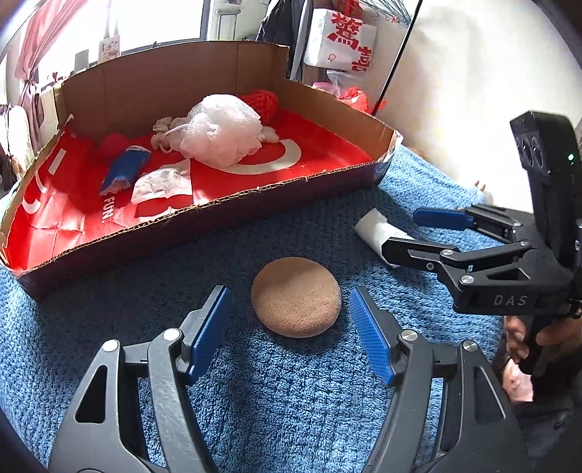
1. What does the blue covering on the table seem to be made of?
Woven or towel-like fabric
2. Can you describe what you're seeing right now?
A round tan object sits on a blue cloth between my gripper's fingers, with an open box with a red interior holding a white mesh puff behind it and another black gripper holding a small white item on the right.
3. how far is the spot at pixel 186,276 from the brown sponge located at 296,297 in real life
~0.071 metres
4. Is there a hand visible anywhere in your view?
Yes, part of a hand is visible at the right side.
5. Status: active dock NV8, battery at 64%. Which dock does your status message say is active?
The active dock is NV8.
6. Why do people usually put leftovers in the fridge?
They do it to keep the food from spoiling too quickly.
